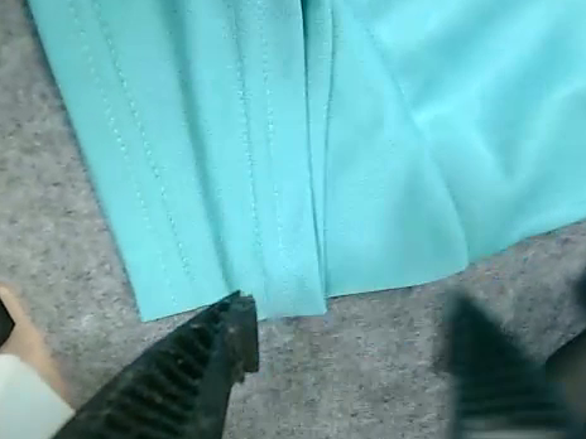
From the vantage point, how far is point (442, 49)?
0.17 metres

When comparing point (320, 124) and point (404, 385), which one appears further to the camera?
point (404, 385)

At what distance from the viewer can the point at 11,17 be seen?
0.14 m

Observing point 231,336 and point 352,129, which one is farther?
point 352,129

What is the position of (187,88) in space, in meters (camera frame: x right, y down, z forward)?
(-0.028, -0.035, 0.156)

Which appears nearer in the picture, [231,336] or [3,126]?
[231,336]

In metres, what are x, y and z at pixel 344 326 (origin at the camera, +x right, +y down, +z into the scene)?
(0.017, 0.035, 0.189)

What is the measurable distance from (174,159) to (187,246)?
26 mm

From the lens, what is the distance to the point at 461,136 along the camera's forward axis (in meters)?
0.18

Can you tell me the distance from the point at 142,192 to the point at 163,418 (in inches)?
3.24

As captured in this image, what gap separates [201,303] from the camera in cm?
17.5

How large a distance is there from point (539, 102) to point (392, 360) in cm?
9.6

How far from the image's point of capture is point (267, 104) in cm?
16.2

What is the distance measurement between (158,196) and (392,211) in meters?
0.07

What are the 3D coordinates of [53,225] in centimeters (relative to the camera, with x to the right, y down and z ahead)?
(-6.6, 0.2, 16.0)

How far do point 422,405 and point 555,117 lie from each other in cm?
10.8

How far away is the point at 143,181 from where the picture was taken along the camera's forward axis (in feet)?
0.53

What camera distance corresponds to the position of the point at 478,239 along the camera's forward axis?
189mm

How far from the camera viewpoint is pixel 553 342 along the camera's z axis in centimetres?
20.9

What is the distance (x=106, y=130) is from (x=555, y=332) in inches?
6.59

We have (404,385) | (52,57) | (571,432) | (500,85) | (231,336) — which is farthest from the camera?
(404,385)

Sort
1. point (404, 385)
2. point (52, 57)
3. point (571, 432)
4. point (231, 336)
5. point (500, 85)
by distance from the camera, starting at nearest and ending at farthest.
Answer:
1. point (571, 432)
2. point (231, 336)
3. point (52, 57)
4. point (500, 85)
5. point (404, 385)

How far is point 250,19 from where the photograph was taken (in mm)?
153
